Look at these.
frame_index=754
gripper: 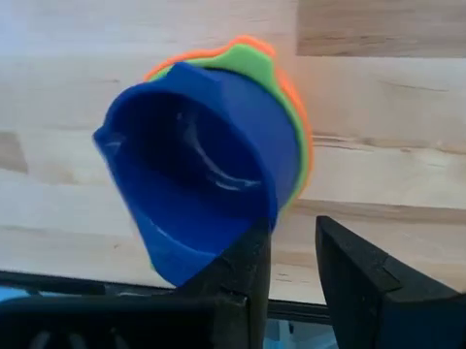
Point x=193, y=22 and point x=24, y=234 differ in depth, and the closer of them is point x=193, y=22.
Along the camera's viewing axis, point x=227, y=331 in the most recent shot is 3.9 cm out.
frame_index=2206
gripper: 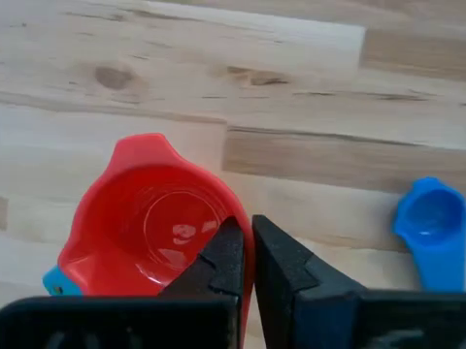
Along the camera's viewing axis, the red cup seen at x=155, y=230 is 12.7 cm out.
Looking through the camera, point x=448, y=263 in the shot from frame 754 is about 19.9 cm away.
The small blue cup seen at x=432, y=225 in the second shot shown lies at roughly 26.7 cm from the camera.
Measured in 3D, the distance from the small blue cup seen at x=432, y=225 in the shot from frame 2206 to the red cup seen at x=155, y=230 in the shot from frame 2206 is 24.2 cm.
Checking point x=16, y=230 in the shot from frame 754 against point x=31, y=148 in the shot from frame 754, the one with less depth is point x=31, y=148 in the shot from frame 754.
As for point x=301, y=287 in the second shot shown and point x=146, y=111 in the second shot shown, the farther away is point x=146, y=111 in the second shot shown.
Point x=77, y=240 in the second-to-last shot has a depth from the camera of 26.7 cm.
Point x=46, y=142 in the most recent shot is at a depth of 26.9 cm.
